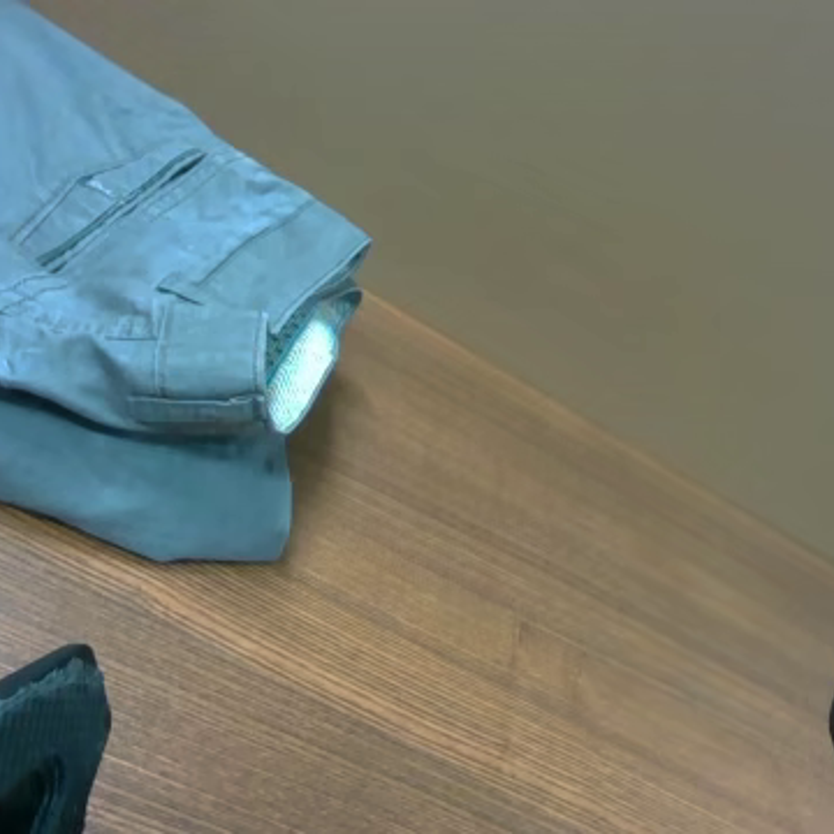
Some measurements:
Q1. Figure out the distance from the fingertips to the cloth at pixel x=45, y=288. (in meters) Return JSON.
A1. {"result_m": 0.27}

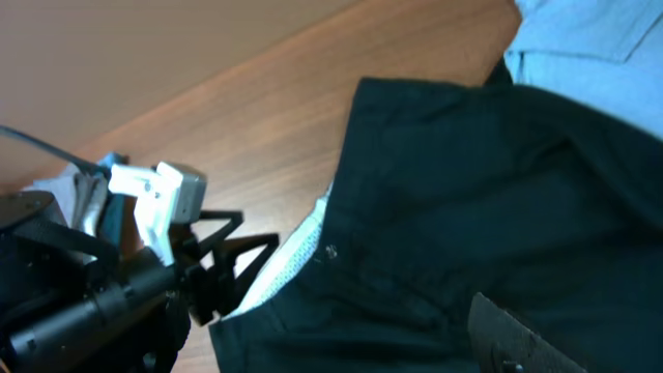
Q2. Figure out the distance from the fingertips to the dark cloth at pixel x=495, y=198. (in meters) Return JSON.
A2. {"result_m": 0.32}

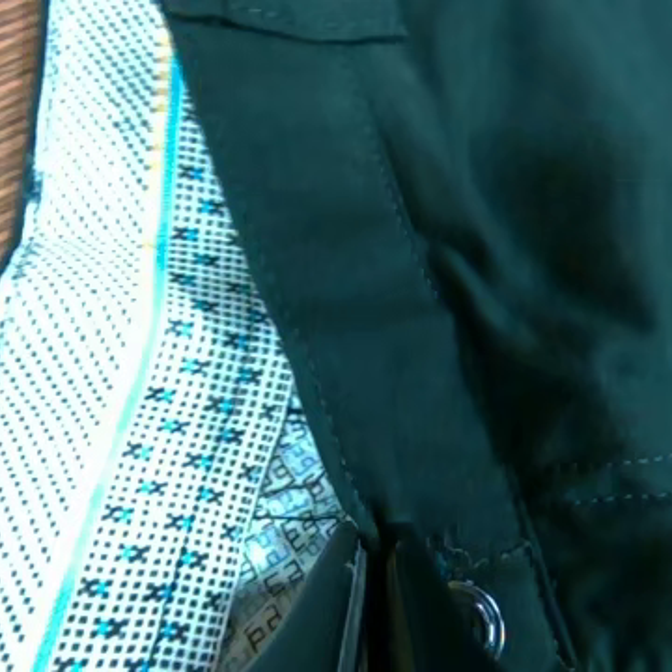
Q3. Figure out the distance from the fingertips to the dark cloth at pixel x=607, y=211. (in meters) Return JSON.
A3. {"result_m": 0.08}

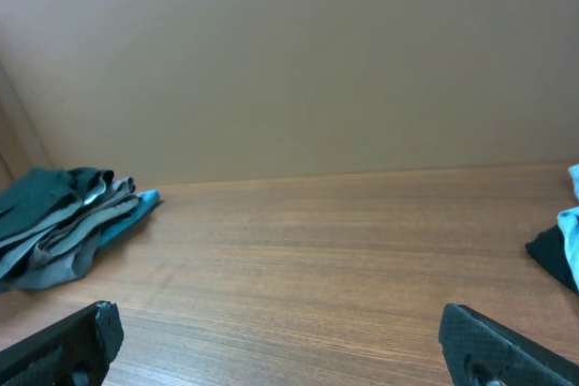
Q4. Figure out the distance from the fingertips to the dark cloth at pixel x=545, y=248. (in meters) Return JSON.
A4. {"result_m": 0.36}

